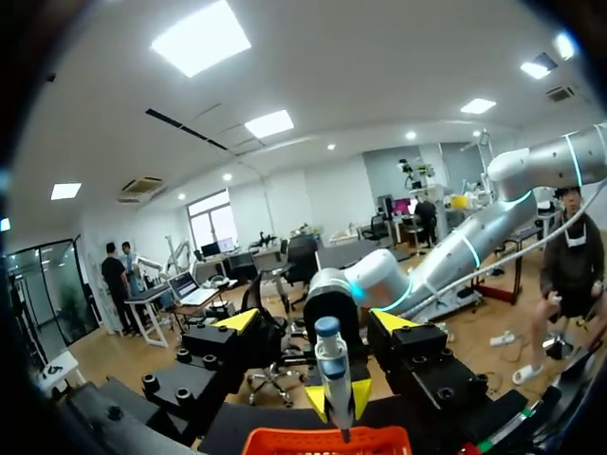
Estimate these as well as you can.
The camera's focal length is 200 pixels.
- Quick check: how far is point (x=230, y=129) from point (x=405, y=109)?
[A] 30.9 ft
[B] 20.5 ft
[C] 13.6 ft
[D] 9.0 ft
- [D]
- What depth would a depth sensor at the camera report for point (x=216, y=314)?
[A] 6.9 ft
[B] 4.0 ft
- [A]
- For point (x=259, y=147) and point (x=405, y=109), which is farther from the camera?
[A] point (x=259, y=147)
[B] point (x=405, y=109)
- [A]
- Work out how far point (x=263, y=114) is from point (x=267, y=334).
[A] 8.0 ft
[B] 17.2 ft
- [A]
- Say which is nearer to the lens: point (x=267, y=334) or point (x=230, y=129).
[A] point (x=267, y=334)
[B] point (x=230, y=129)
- [A]
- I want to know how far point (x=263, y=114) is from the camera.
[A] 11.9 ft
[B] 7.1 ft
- [B]
